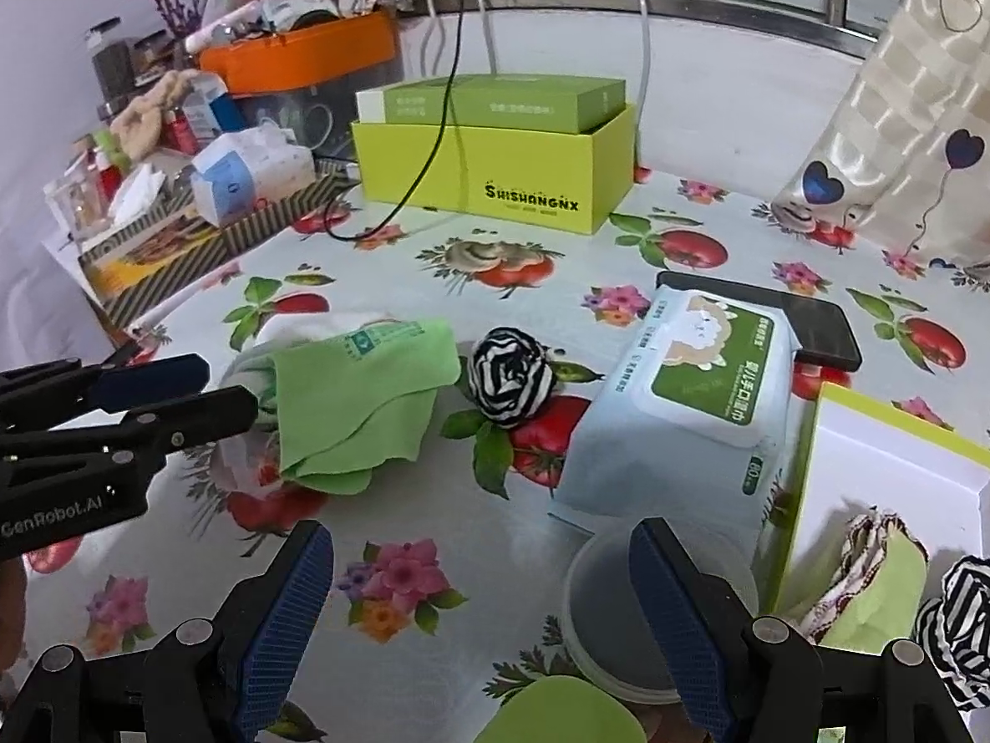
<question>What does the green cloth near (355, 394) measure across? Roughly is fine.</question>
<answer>8cm.</answer>
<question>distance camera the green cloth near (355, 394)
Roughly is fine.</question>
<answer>26cm.</answer>
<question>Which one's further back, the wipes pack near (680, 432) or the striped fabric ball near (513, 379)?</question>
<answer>The striped fabric ball.</answer>
